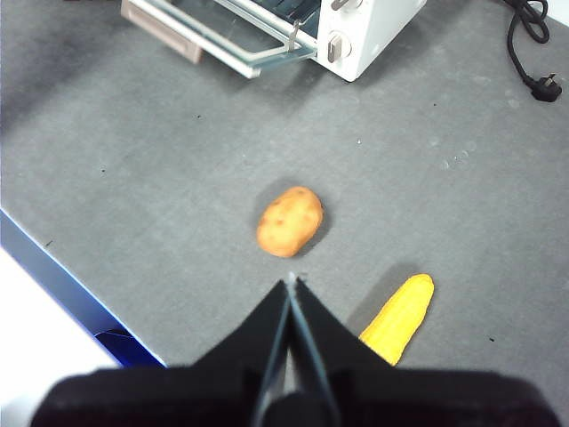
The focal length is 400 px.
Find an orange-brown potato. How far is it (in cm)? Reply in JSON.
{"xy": [290, 221], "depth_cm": 44.7}
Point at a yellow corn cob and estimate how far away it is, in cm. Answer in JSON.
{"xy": [398, 318], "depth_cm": 42.0}
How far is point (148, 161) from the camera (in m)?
0.526
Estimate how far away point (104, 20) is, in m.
0.619
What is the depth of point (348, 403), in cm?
6.2
